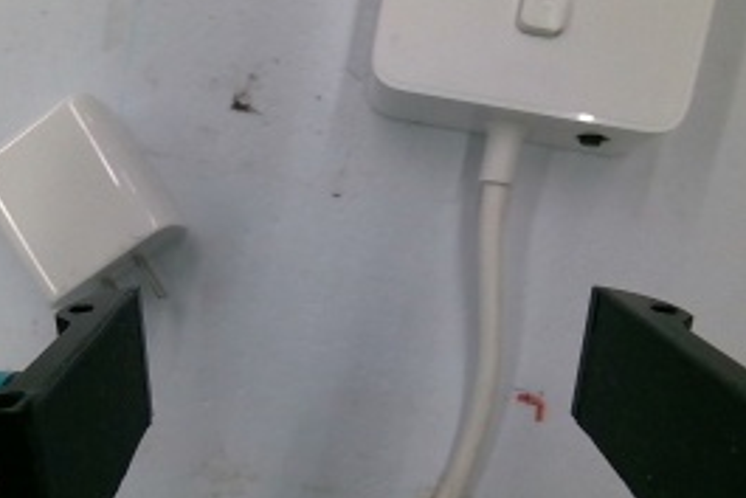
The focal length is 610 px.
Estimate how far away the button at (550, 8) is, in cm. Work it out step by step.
Real span ≈ 1.3 cm
Edges: (519, 8), (570, 8)
Apparent span = 570 - 519 = 51 px
Distance = focal length · real span / apparent span = 610 · 1.3 / 51 = 15.5 cm
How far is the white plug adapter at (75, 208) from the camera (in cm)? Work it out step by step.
Real span ≈ 4.7 cm
Edges: (18, 249), (145, 161)
Apparent span = √((145 - 18)² + (249 - 161)²) = 155 px
Distance = focal length · real span / apparent span = 610 · 4.7 / 155 = 18.5 cm
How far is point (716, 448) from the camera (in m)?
0.074
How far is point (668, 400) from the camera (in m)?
0.084
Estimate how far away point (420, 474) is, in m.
0.204
